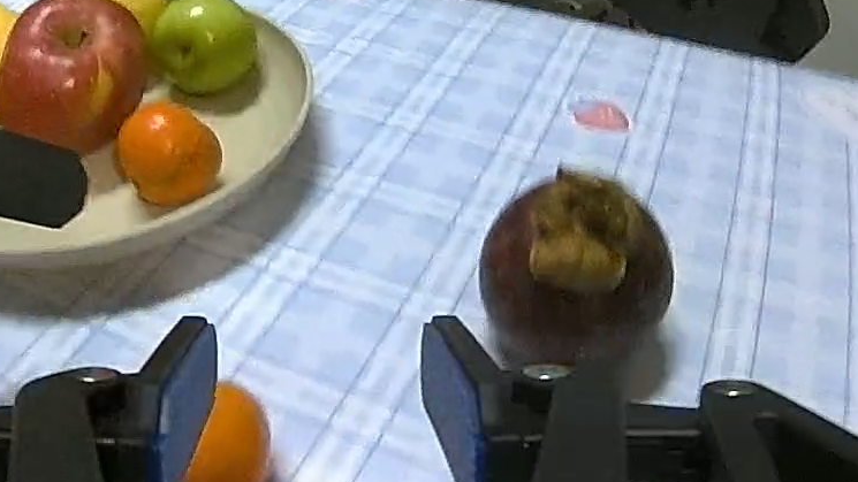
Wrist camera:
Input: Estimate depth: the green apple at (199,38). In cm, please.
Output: 36.2
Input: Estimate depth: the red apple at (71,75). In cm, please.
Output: 31.4
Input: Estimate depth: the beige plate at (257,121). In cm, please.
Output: 36.8
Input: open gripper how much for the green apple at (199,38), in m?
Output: 0.046
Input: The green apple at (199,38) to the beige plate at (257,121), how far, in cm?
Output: 4.3
